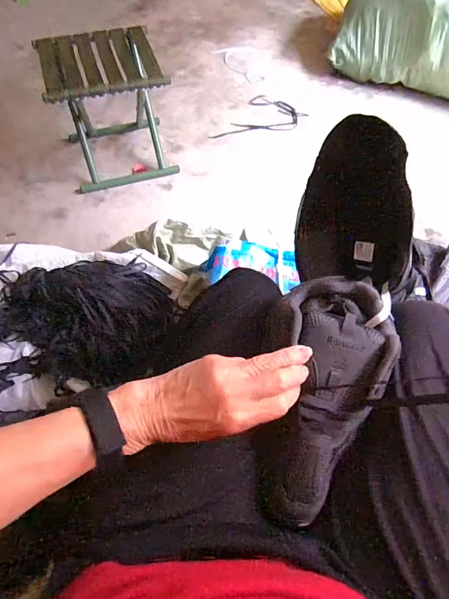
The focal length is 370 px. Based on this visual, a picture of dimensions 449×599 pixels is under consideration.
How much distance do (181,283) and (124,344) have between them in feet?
0.714

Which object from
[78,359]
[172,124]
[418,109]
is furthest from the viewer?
[418,109]

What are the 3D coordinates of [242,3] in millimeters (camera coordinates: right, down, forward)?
(83, -1396, 1729)

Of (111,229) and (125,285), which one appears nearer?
(125,285)

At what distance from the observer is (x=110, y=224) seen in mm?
1079

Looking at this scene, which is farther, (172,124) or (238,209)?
(172,124)

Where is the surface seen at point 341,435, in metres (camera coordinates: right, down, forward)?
(0.115, 0.133, 0.360)

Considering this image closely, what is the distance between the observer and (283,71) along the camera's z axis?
4.836 ft

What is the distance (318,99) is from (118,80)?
806mm

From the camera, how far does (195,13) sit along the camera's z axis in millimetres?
1674

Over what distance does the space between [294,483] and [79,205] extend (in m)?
0.992

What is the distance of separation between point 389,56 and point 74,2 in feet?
4.648

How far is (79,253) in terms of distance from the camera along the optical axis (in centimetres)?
96.7

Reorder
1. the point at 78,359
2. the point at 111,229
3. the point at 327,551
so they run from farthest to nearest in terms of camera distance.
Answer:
1. the point at 111,229
2. the point at 78,359
3. the point at 327,551

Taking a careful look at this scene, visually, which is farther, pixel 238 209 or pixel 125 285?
pixel 238 209

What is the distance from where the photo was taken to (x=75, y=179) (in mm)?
1120

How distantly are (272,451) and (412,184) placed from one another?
43.32 inches

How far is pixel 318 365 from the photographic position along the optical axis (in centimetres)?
35.8

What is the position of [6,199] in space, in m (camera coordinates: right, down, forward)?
(-0.625, -0.287, 1.052)

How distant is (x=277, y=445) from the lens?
1.199ft

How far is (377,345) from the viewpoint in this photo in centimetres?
36.0

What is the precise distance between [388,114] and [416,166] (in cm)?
29.4

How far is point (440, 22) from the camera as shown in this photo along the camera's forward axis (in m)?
1.165
